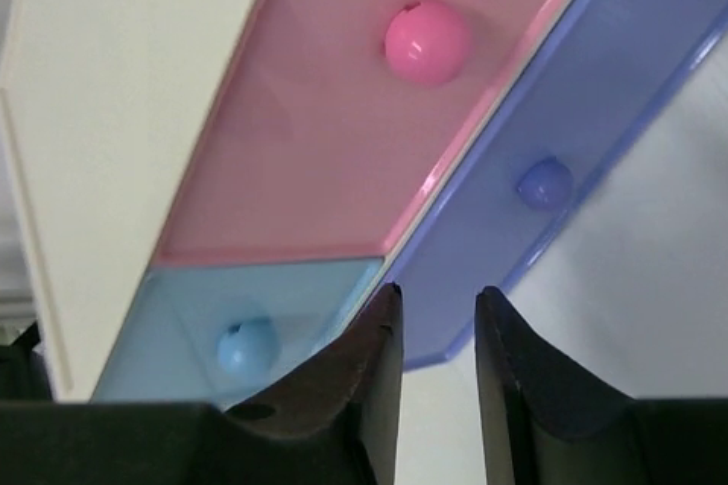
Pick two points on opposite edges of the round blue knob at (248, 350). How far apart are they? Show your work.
Actual size ≈ 1.9 cm
Edge pixels: (218, 361), (277, 341)
Apparent size = √((277 - 218)² + (361 - 341)²) = 62 px
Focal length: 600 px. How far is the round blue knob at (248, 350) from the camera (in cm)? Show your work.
Distance = focal length × actual size / apparent size = 600 × 1.9 / 62 = 18.4 cm
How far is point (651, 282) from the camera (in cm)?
21.9
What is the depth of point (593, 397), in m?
0.079
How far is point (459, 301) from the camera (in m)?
0.250
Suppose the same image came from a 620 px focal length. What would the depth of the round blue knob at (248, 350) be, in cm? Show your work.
Distance = focal length × actual size / apparent size = 620 × 1.9 / 62 = 19.0 cm
